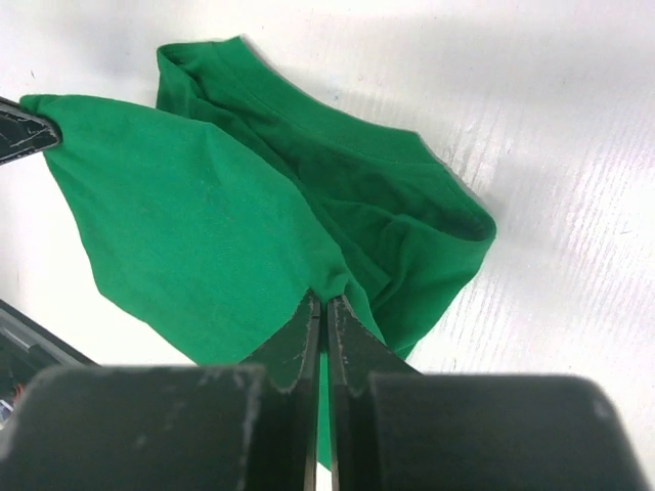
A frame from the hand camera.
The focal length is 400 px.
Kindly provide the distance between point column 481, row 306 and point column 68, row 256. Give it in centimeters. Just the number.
40.0
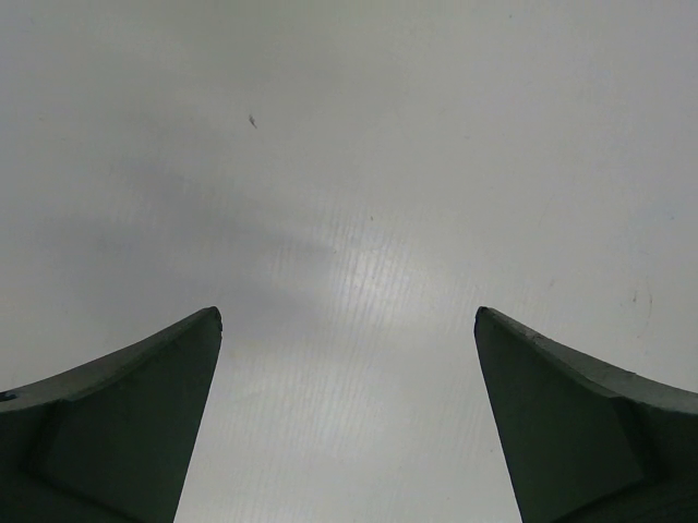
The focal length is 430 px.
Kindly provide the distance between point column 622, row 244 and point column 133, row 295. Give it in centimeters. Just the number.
32.8
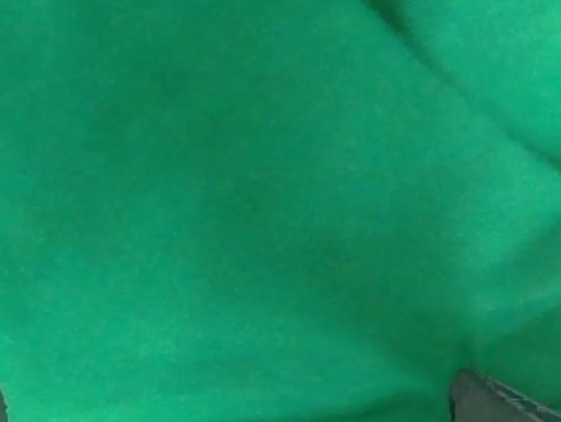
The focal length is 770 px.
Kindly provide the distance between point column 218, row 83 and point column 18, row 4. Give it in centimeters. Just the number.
4.1
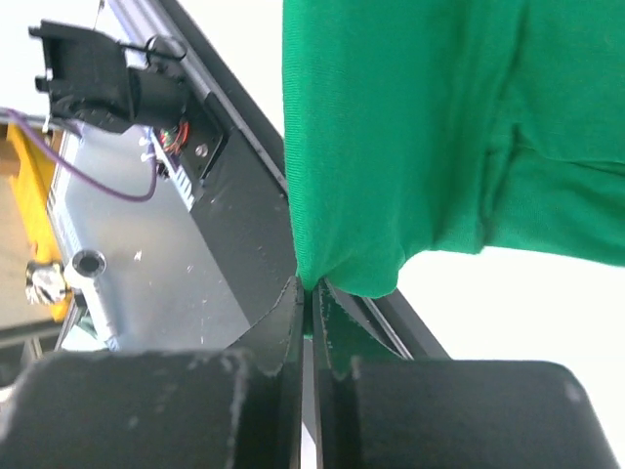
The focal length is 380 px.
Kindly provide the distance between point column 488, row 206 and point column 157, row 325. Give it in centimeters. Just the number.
49.1
